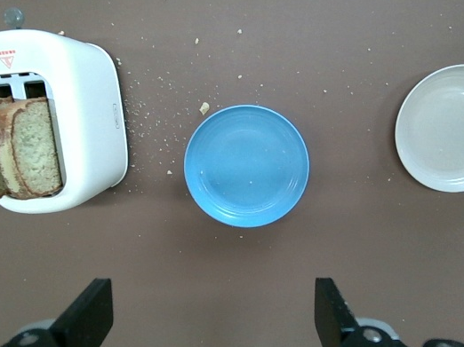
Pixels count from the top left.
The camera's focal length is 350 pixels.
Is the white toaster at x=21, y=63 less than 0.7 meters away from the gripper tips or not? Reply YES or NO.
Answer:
YES.
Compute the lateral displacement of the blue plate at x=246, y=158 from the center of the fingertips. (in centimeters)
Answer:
Right by 2.6 centimeters.
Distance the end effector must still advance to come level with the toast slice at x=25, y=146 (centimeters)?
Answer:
20.2 centimeters.
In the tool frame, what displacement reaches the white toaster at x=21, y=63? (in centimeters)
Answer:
Left by 23.8 centimeters; up by 14.8 centimeters; forward by 24.4 centimeters.
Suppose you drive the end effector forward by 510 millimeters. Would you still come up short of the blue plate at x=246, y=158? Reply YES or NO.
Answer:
NO.
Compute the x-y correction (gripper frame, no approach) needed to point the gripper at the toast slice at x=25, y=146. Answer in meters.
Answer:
Left by 0.213 meters; up by 0.054 meters.
